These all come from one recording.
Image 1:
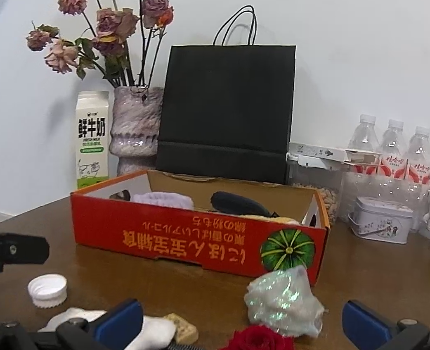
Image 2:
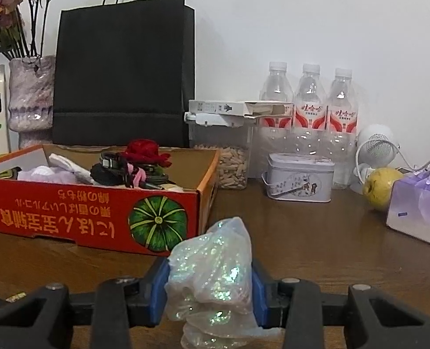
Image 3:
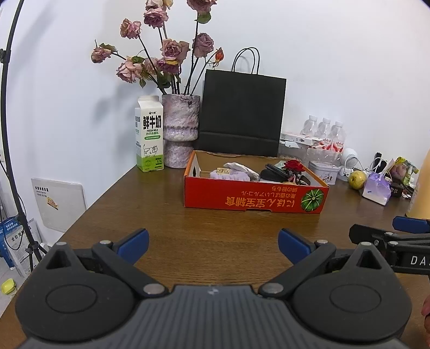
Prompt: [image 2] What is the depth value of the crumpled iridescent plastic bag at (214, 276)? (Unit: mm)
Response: 121 mm

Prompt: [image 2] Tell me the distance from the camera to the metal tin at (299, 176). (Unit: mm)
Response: 497 mm

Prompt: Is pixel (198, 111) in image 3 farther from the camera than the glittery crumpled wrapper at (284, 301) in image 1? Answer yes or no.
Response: Yes

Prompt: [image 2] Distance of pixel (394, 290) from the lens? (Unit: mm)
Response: 261 mm

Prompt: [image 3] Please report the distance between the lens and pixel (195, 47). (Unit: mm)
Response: 472 mm

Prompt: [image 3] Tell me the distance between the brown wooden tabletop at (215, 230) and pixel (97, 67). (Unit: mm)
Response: 778 mm

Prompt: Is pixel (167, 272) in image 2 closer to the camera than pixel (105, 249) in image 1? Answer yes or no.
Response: Yes

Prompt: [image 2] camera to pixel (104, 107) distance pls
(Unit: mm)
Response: 537 mm

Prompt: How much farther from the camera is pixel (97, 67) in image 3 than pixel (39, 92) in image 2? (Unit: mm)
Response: 97 mm

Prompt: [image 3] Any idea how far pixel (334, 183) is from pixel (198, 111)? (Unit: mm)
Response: 539 mm

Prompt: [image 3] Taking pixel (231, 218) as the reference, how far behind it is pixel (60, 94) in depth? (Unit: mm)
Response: 271 mm

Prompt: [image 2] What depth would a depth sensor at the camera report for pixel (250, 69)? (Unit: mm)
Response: 603 mm

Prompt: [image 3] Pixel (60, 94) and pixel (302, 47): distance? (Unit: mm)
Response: 1043 mm

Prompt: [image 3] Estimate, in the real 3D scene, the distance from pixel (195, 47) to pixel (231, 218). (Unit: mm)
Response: 448 mm

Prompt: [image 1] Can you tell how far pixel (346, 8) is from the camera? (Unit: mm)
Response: 567 mm

